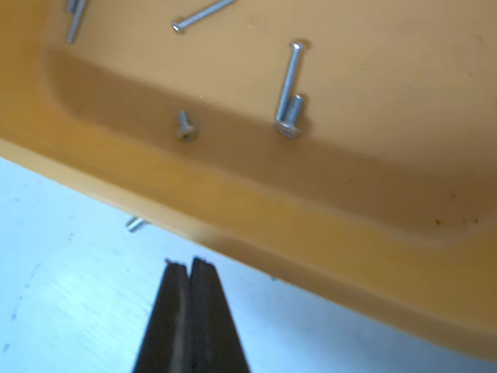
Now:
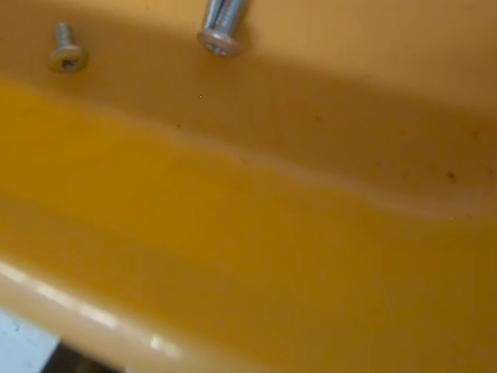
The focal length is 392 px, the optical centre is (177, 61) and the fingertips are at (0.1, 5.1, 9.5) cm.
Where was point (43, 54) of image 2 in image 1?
[169, 130]
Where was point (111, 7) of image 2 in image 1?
[215, 101]
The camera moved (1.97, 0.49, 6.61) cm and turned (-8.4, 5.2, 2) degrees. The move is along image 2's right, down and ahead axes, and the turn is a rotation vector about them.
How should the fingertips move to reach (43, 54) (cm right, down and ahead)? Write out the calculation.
In image 1: (169, 130)
Lens distortion: small
Corrected for the turn = (169, 130) rotated by (8.4, -5.2, -2) degrees = (135, 73)
Parallax in x = 135 - 43 = 92 px
Pixels from centre = 135 - 177 = -42 px
Depth = (focal length * move right - pixels from centre * move ahead) / parallax = (392 * 1.97 - (-42) * 6.61) / 92 = (772.24 - (-277.62)) / 92 = 1049.86 / 92 = 11.4 cm
Right of the camera = (x - centre x) * depth / focal length = (43 - 177) * 11.4 / 392 = -3.9 cm
Down from the camera = (y - centre y) * depth / focal length = (54 - 61) * 11.4 / 392 = -0.2 cm
From the fingertips = (right, down, depth) - fingertips = (-3.9, -0.2, 11.4) - (0.1, 5.1, 9.5) = (-4.0, -5.3, 1.9) cm
Between the fingers? no
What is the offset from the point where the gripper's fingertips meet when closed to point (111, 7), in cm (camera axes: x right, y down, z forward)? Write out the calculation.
In image 1: (215, 101)
Lens distortion: small
Corrected for the turn = (215, 101) rotated by (8.4, -5.2, -2) degrees = (180, 43)
Parallax in x = 180 - 111 = 69 px
Pixels from centre = 180 - 177 = 3 px
Depth = (focal length * move right - pixels from centre * move ahead) / parallax = (392 * 1.97 - 3 * 6.61) / 69 = (772.24 - 19.83) / 69 = 752.41 / 69 = 10.9 cm
Right of the camera = (x - centre x) * depth / focal length = (111 - 177) * 10.9 / 392 = -1.8 cm
Down from the camera = (y - centre y) * depth / focal length = (7 - 61) * 10.9 / 392 = -1.5 cm
From the fingertips = (right, down, depth) - fingertips = (-1.8, -1.5, 10.9) - (0.1, 5.1, 9.5) = (-1.9, -6.6, 1.4) cm
Between the fingers? no
